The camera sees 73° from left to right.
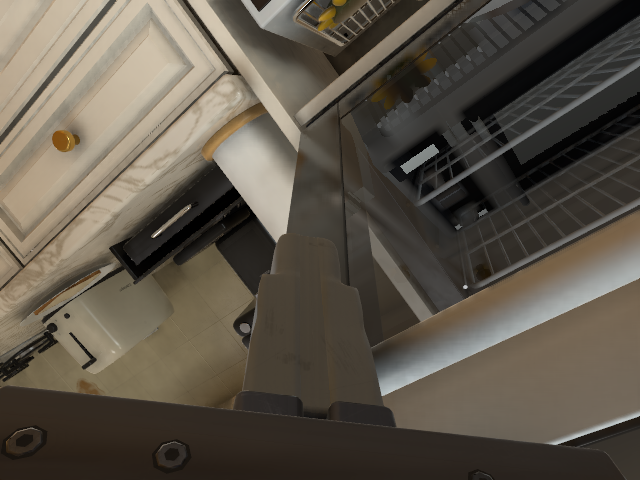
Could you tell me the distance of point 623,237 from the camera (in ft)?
0.322

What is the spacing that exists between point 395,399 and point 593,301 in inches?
3.02

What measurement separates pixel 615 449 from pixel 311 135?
0.419 meters

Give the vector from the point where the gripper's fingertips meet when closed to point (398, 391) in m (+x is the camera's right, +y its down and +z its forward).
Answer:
(0.037, 0.048, 0.013)

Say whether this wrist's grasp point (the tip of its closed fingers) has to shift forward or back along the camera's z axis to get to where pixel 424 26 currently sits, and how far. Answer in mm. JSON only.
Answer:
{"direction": "forward", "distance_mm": 330}

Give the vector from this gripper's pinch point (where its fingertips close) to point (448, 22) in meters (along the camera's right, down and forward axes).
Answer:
(0.134, -0.227, 0.274)

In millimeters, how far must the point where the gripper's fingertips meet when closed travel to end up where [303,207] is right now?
210

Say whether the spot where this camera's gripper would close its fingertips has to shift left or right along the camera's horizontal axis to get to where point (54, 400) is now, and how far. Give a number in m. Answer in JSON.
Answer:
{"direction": "left", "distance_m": 0.030}

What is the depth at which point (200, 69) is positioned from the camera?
1.765 ft

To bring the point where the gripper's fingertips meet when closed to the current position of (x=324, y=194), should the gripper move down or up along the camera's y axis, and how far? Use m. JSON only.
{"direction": "up", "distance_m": 0.048}

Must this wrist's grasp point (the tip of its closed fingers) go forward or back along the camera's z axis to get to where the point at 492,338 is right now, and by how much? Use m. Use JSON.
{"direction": "back", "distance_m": 0.042}

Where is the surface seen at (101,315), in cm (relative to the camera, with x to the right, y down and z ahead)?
(-51.7, 17.9, 101.8)

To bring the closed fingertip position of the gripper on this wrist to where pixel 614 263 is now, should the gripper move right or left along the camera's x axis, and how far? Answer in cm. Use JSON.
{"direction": "right", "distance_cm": 7.4}

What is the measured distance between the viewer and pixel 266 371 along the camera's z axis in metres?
0.085

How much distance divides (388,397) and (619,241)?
101 mm

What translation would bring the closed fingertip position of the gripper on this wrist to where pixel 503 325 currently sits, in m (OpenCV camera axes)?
(0.053, 0.011, -0.044)

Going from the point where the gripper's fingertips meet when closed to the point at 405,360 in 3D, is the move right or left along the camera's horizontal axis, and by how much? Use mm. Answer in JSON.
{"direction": "right", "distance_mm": 31}

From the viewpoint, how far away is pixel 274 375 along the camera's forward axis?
3.32 inches

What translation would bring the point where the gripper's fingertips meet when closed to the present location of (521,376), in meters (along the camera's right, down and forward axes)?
(0.071, 0.033, -0.016)

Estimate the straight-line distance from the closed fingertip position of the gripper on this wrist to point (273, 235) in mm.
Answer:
481
